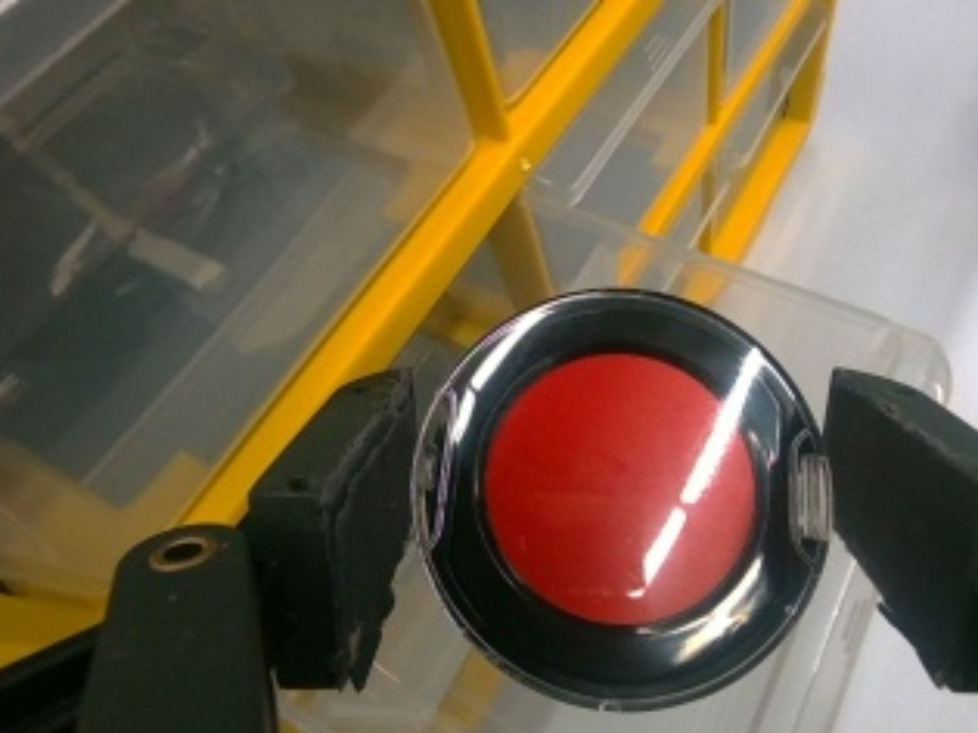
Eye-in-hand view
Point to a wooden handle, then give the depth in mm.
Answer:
Wooden handle not found
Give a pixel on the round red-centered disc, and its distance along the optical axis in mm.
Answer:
(619,492), 81 mm
